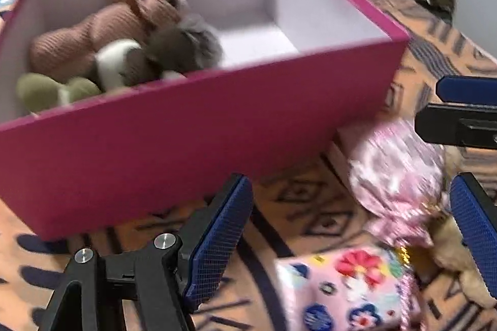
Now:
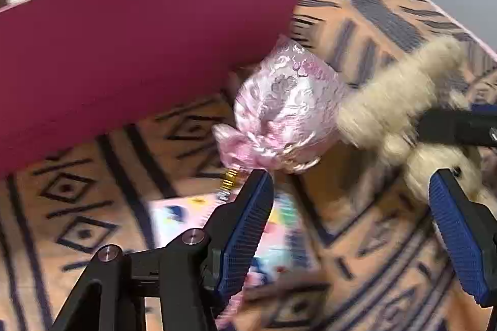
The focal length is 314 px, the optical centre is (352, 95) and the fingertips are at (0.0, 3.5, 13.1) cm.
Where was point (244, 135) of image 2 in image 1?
[377, 210]
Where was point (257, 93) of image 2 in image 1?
[373, 169]
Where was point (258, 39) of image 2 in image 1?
[353, 111]
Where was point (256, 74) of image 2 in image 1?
[366, 152]
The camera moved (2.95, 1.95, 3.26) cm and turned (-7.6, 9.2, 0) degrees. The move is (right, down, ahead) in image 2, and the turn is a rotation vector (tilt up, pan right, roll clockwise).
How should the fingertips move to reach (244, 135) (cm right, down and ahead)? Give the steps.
Same point in image 1: (377, 210)
Lens distortion: too large to triangulate
Depth ≈ 15.0 cm
Right of the camera ≈ -5.4 cm
Down from the camera ≈ 2.0 cm
Offset = (right, down, depth) - fingertips = (-5.4, 2.0, 15.0) - (0.0, 3.5, 13.1) = (-5.4, -1.5, 1.9) cm
Between the fingers? no
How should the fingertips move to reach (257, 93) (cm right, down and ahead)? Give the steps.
Same point in image 1: (373, 169)
Lens distortion: small
With the camera's turn undone = (373, 169) rotated by (7.6, -9.2, 0) degrees = (322, 126)
Disparity in x = 322 - 257 = 65 px
Pixels from centre = 322 - 352 = -30 px
Depth = (focal length * move right - pixels from centre * move ahead) / disparity = (314 * 2.95 - (-30) * 3.26) / 65 = (926.3 - (-97.8)) / 65 = 1024.1 / 65 = 15.8 cm
Right of the camera ≈ -4.9 cm
Down from the camera ≈ -0.1 cm
Offset = (right, down, depth) - fingertips = (-4.9, -0.1, 15.8) - (0.0, 3.5, 13.1) = (-4.9, -3.6, 2.7) cm
Between the fingers? no
